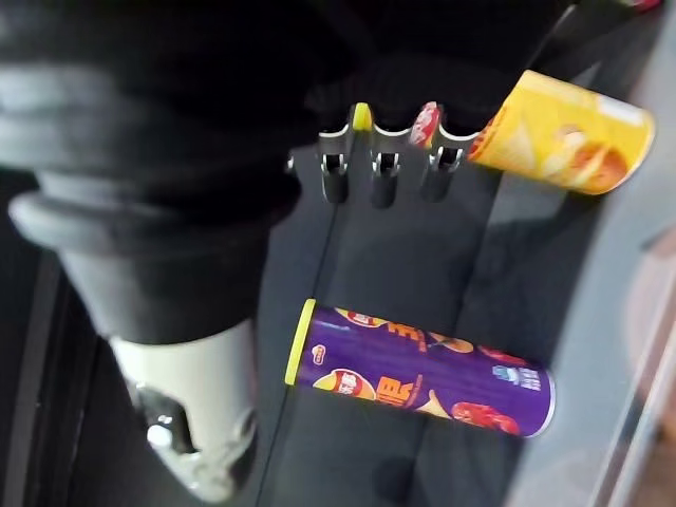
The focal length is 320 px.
Please, the length of the purple can?
A) 11.4 inches
B) 7.5 inches
Answer: B
Planning a pinch grasp on the purple can: how wide is it?
A) 2.2 inches
B) 3.6 inches
C) 0.8 inches
D) 1.3 inches
Answer: A
